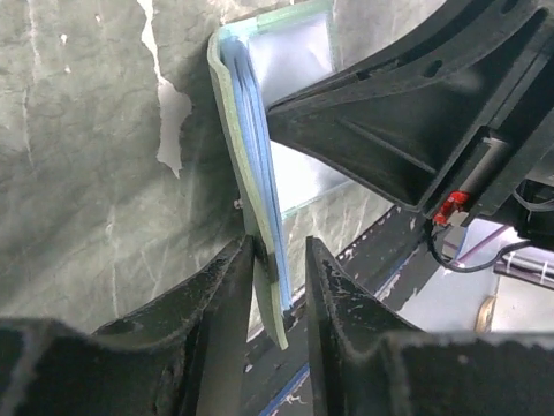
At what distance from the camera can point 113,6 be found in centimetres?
14.8

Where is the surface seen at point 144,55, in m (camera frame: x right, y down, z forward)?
(-0.047, -0.054, 0.161)

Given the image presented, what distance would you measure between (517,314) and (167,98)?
3.577ft

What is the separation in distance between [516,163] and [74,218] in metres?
0.162

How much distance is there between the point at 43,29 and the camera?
5.25 inches

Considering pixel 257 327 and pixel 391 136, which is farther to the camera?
pixel 257 327

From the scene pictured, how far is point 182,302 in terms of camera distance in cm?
10.4

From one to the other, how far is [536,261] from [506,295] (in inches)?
12.34

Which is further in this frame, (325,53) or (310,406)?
(310,406)

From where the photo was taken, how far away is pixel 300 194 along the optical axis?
256mm

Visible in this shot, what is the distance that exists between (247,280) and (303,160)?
115 mm

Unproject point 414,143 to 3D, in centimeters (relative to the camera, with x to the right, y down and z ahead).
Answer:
(6.0, -2.8, 19.3)

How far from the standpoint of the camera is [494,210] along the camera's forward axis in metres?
0.187

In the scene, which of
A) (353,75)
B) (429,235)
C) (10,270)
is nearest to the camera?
(10,270)

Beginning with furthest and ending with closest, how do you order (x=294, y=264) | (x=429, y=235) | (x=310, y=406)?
(x=429, y=235) → (x=310, y=406) → (x=294, y=264)

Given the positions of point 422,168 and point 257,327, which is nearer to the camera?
point 422,168

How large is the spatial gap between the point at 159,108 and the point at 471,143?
0.399 ft

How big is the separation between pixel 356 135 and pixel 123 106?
0.097 m

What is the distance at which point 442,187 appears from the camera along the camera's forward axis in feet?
0.629

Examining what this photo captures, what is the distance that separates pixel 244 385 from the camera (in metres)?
0.258

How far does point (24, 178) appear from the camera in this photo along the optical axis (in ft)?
0.460

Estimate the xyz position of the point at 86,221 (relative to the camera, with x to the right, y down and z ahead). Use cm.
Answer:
(-6.6, 0.5, 16.0)

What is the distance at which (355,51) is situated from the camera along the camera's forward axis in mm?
269
